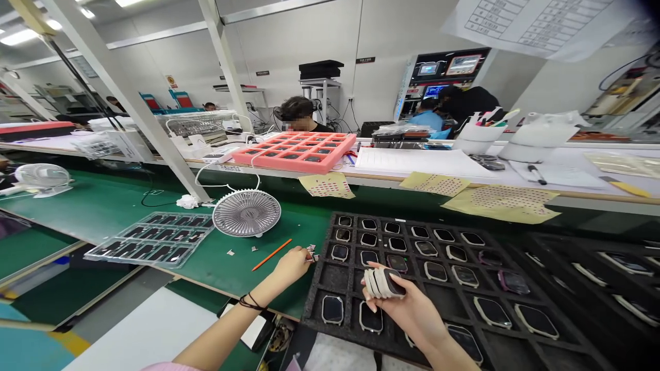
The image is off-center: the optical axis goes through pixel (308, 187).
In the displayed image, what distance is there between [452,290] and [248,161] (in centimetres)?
63.2

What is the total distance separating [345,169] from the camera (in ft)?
1.44

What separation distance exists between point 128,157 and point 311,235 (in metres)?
0.70

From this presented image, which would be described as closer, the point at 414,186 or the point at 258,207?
the point at 414,186

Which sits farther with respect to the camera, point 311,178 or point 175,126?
point 175,126

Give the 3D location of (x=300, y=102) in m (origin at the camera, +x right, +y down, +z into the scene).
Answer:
(-0.051, -0.686, 1.002)

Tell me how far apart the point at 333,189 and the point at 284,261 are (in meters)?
0.27

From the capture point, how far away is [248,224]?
435mm

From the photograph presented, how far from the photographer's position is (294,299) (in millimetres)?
359

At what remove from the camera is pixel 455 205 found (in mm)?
410

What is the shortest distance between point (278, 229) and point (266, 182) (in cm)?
66.1

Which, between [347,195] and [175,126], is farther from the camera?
[175,126]

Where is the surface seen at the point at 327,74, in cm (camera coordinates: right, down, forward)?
(23.9, -187.8, 207.3)

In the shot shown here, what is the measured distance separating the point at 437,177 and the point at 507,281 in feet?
1.04

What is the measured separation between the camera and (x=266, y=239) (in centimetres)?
50.9

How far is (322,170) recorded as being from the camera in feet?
1.34

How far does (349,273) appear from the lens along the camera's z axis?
0.36 metres

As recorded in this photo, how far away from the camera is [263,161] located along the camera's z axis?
0.47 m

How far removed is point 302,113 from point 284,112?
127 millimetres

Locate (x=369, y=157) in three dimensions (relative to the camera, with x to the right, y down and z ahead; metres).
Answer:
(0.184, -0.117, 0.496)

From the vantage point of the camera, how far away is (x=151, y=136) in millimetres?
497
